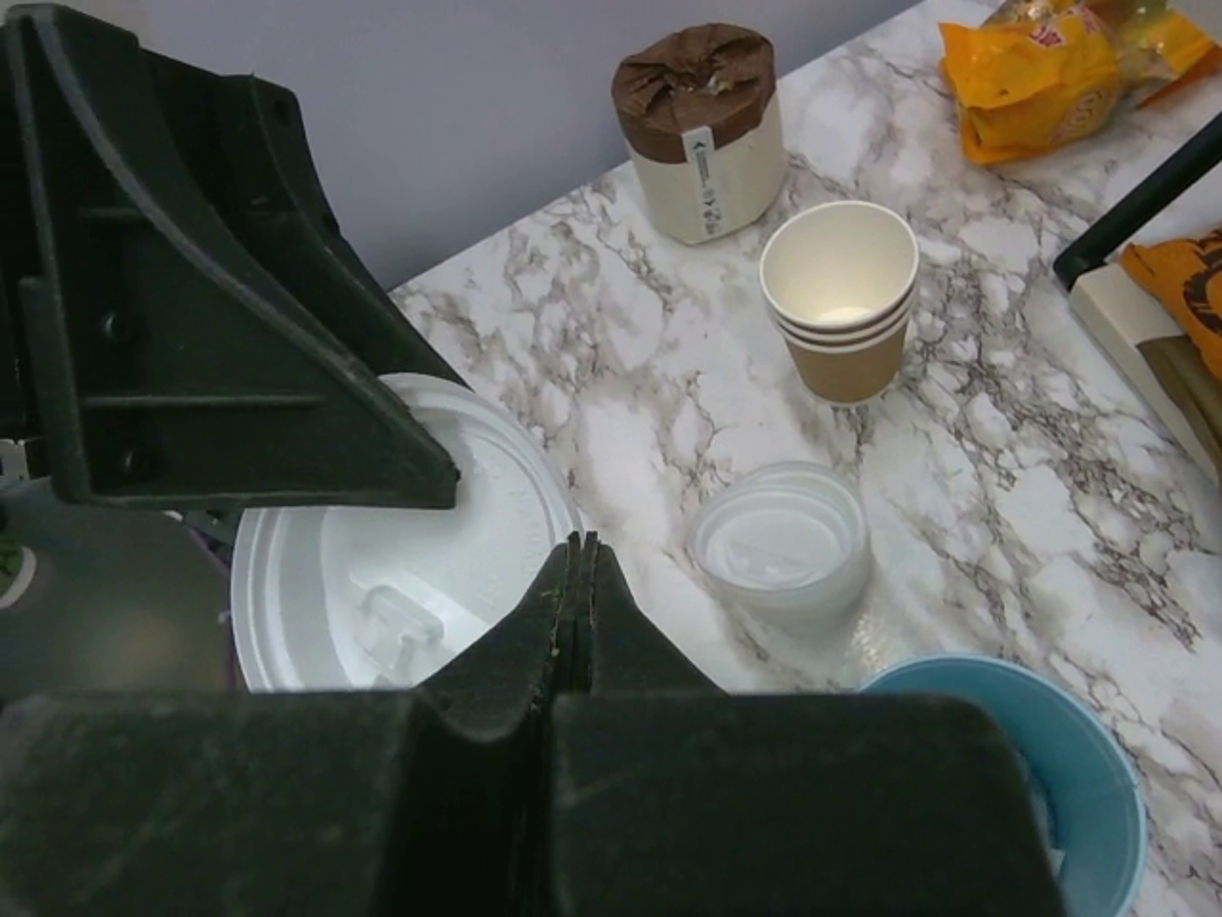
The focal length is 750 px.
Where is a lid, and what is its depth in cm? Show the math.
Pixel: (787, 526)
Endpoints: (704, 568), (854, 493)
Span in pixels = √((854 − 704)² + (568 − 493)²) = 168 px
True span ≈ 9.8 cm
Depth = focal length × true span / span in pixels = 750 × 9.8 / 168 = 43.8 cm
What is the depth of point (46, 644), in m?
0.639
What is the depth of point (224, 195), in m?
0.190
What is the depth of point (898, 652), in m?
0.435
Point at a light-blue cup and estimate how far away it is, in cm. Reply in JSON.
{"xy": [1083, 772], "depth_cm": 27.8}
